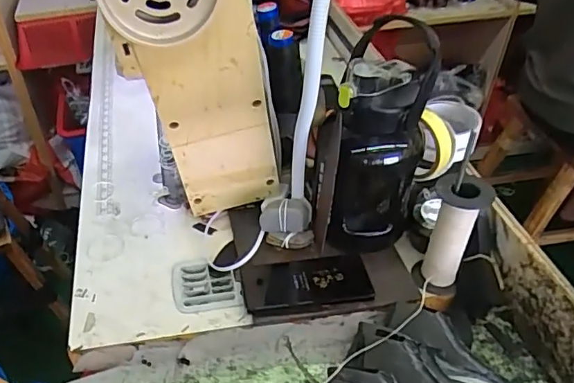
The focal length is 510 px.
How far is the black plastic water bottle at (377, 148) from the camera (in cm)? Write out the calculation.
Opposite edges: (401, 15), (356, 252)
Real size ≈ 29.0 cm
Apparent size = √((401 − 356)² + (252 − 15)²) = 241 px
Depth = focal length × real size ÷ apparent size = 510 × 29.0 ÷ 241 = 61.4 cm
